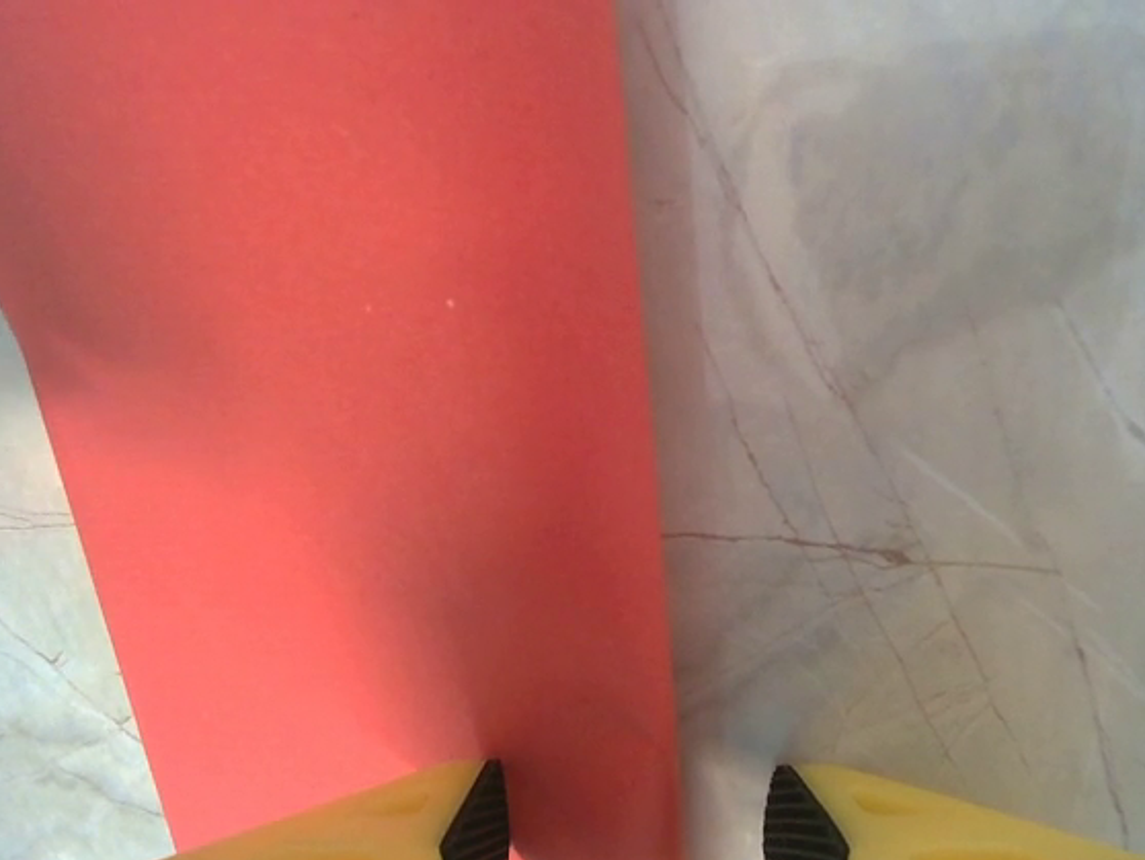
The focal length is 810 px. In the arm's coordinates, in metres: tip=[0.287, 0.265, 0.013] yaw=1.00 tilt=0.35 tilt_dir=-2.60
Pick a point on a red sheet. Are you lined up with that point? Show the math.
Red sheet: at (308, 257)
Going straight down, the gripper lands at: (648, 789)
Gap right in the picture ~ -0.037 m
Gap up in the picture ~ 0.061 m
Picture right, in the arm's axes = (cos(yaw), sin(yaw)) = (cos(1.00), sin(1.00)) = (0.540, 0.841)
Picture up, in the arm's axes = (-sin(yaw), cos(yaw)) = (-0.841, 0.540)
Move = gap right * picture right + gap up * picture up = -0.037 * (0.540, 0.841) + 0.061 * (-0.841, 0.540) = (-0.071, 0.002) m
Goal = tip + move = (0.287, 0.265) + (-0.071, 0.002) = (0.216, 0.267) m
Distance to move = sqrt((-0.071)**2 + 0.002**2) = 0.071 m
Lined up (within 0.02 m)? 0.071 >= 0.02, so no
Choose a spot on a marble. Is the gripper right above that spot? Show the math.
Marble: at (971, 247)
Going straight down, the gripper lands at: (648, 789)
Gap right in the picture ~ 0.029 m
Gap up in the picture ~ 0.060 m
Picture right, in the arm's axes = (cos(yaw), sin(yaw)) = (cos(1.00), sin(1.00)) = (0.540, 0.841)
Picture up, in the arm's axes = (-sin(yaw), cos(yaw)) = (-0.841, 0.540)
Move = gap right * picture right + gap up * picture up = 0.029 * (0.540, 0.841) + 0.060 * (-0.841, 0.540) = (-0.035, 0.057) m
Goal = tip + move = (0.287, 0.265) + (-0.035, 0.057) = (0.252, 0.322) m
Distance to move = sqrt((-0.035)**2 + 0.057**2) = 0.067 m
Lined up (within 0.02 m)? 0.067 >= 0.02, so no
